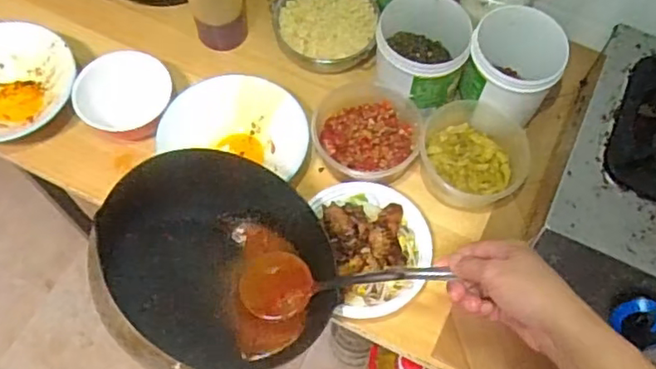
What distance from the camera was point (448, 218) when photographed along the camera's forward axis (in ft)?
2.406

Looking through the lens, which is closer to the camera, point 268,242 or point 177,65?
point 268,242

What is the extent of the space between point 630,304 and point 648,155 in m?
0.171

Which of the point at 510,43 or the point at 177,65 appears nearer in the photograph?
the point at 510,43

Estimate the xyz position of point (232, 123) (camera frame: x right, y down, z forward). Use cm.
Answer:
(-11.7, -7.5, 76.0)

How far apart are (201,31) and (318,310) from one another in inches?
17.71

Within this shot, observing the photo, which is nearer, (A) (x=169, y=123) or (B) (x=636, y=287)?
(B) (x=636, y=287)

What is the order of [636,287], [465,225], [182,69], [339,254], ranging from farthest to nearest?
[182,69]
[465,225]
[339,254]
[636,287]

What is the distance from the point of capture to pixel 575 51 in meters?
0.813

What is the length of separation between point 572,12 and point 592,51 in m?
0.058

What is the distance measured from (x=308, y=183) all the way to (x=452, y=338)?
0.844 ft

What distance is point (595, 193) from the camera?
602mm

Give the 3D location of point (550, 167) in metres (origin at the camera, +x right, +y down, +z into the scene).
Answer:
(0.276, -0.021, 0.740)

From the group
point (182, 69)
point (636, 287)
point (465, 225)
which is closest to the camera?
point (636, 287)

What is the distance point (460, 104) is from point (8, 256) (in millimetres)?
1149

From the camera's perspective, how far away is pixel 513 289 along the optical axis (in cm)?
43.7

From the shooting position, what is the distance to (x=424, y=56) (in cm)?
81.4

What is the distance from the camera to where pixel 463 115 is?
2.500 ft

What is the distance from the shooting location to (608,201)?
1.959 ft

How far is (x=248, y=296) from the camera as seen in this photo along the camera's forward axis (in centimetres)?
60.7

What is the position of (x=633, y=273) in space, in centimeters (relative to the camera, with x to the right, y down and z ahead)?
(29.9, 8.7, 57.4)

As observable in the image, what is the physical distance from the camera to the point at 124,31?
0.879 m

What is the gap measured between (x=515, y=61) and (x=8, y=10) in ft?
2.315
